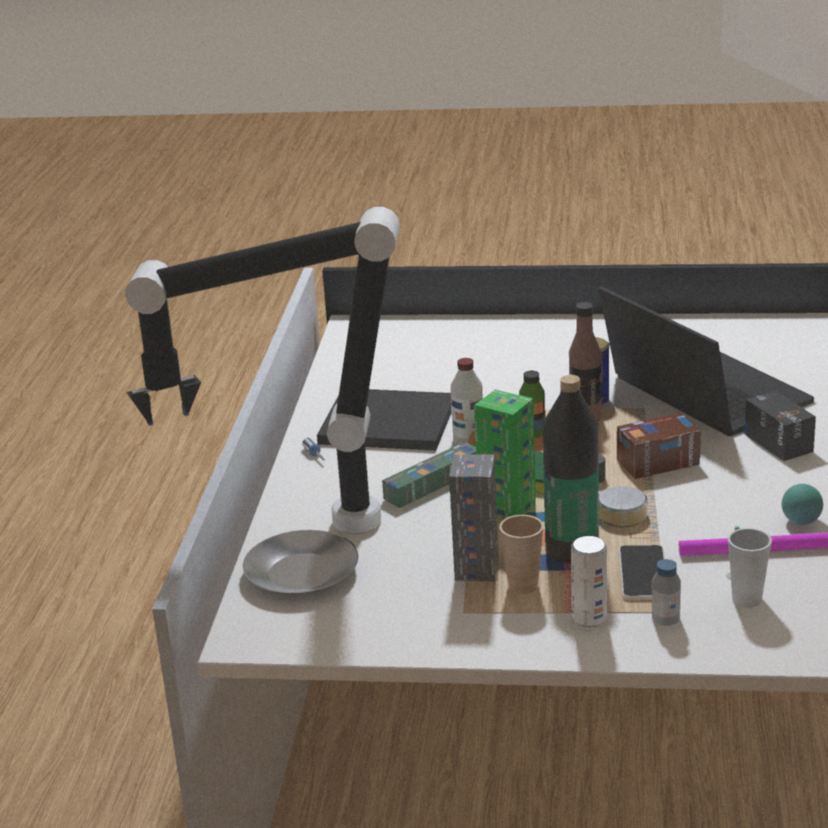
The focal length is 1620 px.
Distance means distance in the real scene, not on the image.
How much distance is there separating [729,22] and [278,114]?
7.103 feet

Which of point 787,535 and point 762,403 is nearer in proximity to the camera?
point 787,535

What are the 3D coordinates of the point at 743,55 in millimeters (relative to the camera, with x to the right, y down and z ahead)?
(1526, -1661, 7523)

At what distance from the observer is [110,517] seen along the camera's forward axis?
4185 millimetres

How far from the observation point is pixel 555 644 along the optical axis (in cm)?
243.7

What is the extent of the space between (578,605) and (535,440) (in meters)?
0.595

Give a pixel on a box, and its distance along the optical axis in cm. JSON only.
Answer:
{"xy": [780, 426], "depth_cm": 286.5}

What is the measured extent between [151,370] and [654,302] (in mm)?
1254

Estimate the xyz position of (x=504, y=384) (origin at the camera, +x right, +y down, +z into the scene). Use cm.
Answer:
(18.0, -5.8, 321.4)

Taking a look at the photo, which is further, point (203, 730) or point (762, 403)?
point (762, 403)

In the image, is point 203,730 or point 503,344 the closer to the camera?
point 203,730

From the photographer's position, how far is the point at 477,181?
6.290 m

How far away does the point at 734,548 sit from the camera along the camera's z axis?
2448mm

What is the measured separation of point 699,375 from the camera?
2.953m

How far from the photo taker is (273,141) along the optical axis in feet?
22.580

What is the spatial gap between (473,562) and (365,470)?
0.266 meters

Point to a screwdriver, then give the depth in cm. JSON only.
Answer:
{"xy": [312, 447], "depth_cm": 298.4}

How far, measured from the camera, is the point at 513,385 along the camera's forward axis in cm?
320.8

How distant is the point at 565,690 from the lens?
3.441 m
